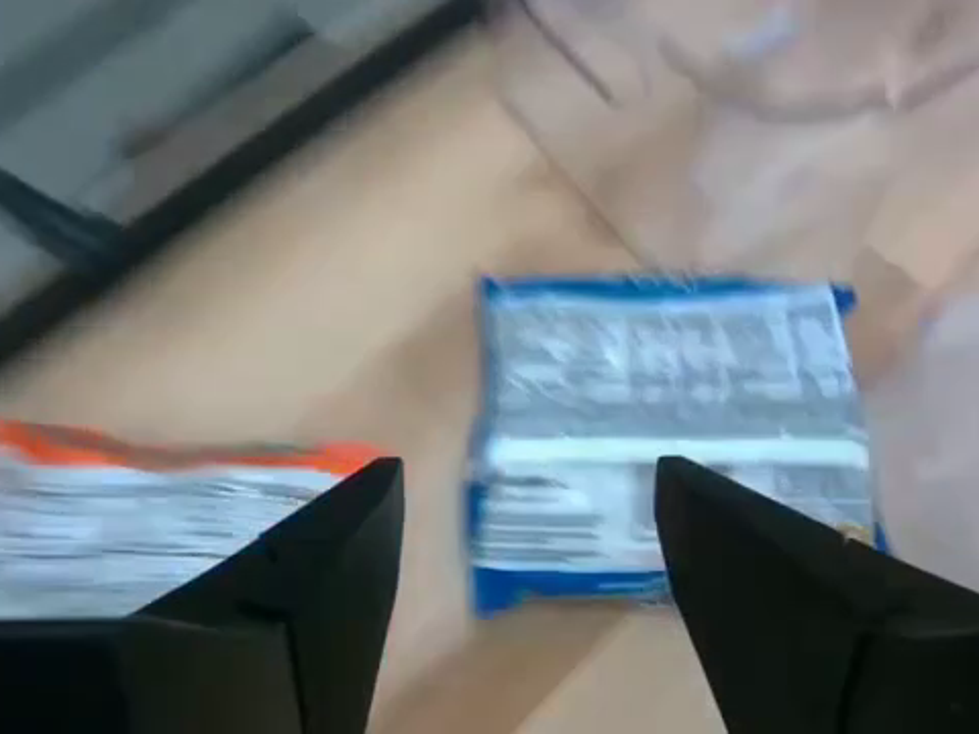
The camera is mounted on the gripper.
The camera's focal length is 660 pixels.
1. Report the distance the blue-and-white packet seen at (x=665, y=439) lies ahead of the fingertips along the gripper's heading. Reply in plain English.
Looks like 8.7 centimetres.
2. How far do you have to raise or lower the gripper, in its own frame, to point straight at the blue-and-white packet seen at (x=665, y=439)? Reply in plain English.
It's 3.3 centimetres down.
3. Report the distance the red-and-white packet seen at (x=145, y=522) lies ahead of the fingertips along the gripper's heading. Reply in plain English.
Looks like 8.7 centimetres.
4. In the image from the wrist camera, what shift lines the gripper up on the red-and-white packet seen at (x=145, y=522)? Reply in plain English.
Move 11.5 centimetres left and 6.3 centimetres down.
